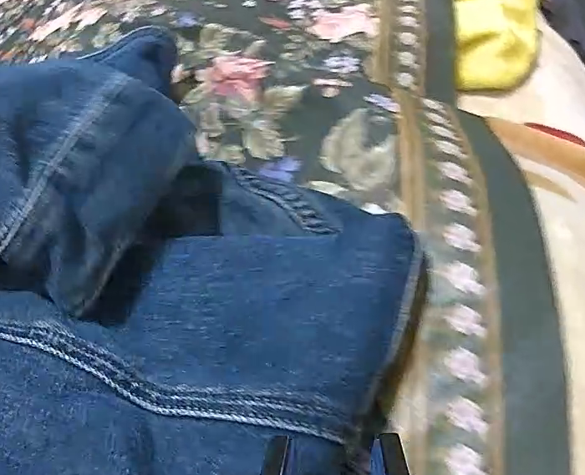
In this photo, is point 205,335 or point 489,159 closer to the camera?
point 205,335

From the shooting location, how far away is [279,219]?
22.7 cm

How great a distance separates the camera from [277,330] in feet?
0.540

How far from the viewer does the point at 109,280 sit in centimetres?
18.6

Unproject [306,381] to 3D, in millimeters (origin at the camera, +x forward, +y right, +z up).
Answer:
(151, 4, -43)

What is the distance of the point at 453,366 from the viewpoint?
0.184 meters

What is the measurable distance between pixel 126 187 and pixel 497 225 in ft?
0.511

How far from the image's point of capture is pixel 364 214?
0.222 metres

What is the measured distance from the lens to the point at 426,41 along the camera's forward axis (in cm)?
37.2

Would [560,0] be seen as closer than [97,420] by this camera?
No

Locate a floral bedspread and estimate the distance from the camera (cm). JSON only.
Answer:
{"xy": [263, 2], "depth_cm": 41.9}

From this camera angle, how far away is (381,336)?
0.550ft

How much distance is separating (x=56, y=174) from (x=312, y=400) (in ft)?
0.395

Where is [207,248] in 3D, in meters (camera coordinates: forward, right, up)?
(0.199, -0.033, -0.004)

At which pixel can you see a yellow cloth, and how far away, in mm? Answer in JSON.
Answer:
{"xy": [487, 19], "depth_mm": 384}

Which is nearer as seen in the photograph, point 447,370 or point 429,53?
point 447,370

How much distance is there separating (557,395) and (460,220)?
0.086 meters

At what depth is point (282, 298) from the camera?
17.4 cm

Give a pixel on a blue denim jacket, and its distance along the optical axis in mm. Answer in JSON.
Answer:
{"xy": [62, 336], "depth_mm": 163}

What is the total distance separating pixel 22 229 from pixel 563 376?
208 mm
